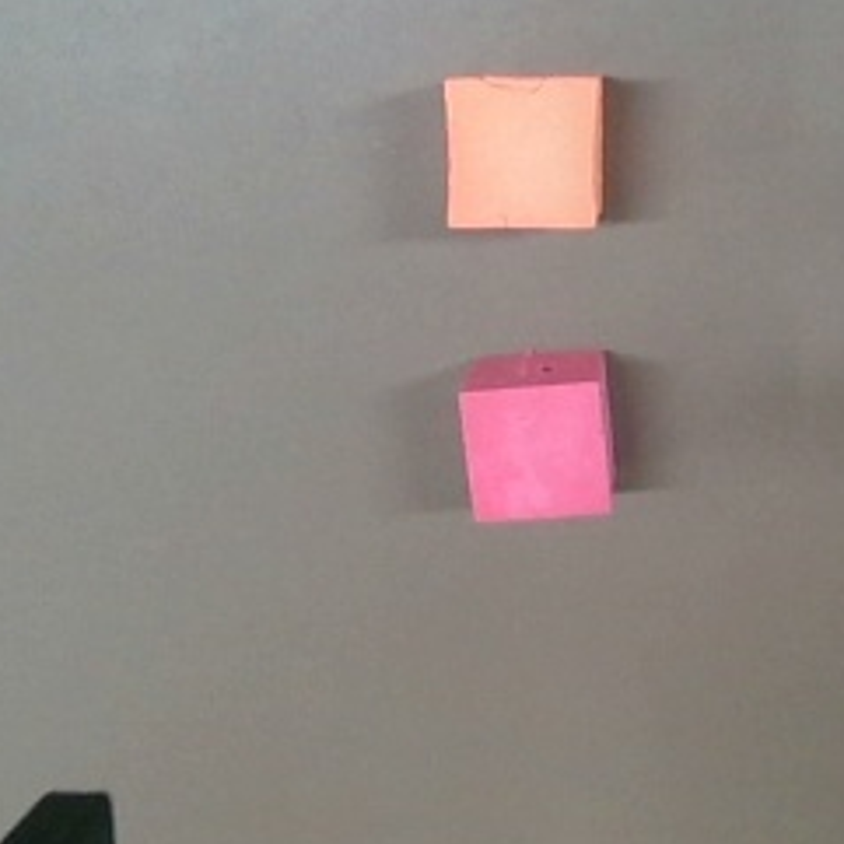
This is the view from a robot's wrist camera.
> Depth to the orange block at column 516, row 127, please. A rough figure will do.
The camera is 22 inches from the orange block at column 516, row 127.
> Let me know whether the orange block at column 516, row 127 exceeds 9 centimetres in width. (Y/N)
N
